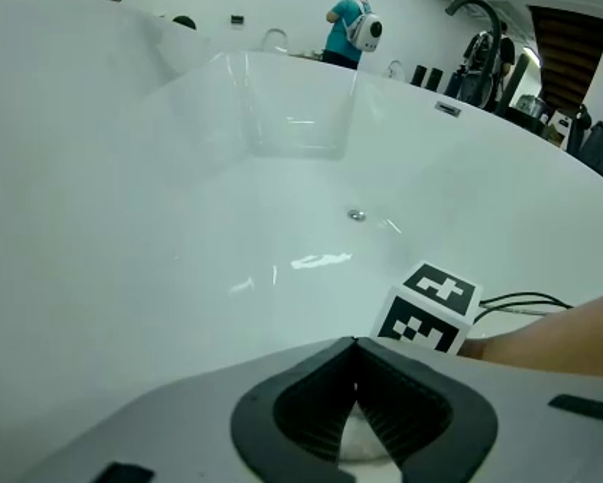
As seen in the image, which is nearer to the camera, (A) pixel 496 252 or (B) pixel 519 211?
(B) pixel 519 211

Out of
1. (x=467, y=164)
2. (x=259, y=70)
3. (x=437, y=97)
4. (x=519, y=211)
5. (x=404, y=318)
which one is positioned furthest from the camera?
(x=259, y=70)

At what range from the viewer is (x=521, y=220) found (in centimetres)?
32.4

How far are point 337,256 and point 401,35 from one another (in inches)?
159.87

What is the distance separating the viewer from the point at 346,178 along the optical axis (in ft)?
3.06

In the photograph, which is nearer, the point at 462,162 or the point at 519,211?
the point at 519,211

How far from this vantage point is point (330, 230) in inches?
25.94

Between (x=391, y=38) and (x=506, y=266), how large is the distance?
398.8 centimetres

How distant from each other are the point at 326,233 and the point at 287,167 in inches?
17.50

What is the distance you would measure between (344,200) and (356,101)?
0.59 meters

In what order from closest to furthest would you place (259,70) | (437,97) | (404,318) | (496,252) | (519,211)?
(404,318) < (519,211) < (496,252) < (437,97) < (259,70)

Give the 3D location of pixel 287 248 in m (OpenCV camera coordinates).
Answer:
(-0.038, 0.017, 0.584)

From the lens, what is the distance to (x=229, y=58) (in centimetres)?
80.8

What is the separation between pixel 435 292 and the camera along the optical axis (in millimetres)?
144

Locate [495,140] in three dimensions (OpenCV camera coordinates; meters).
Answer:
(0.458, -0.250, 0.370)

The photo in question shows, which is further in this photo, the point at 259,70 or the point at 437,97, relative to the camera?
the point at 259,70

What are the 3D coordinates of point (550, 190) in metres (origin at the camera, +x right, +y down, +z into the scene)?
(0.492, -0.104, 0.259)

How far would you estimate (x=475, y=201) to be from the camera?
434mm

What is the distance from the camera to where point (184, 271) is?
504 mm

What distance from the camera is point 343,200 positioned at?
31.40 inches

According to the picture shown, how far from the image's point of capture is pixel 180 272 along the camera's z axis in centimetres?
50.0

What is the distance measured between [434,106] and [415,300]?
69.9cm

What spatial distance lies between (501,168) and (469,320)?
1.581 feet
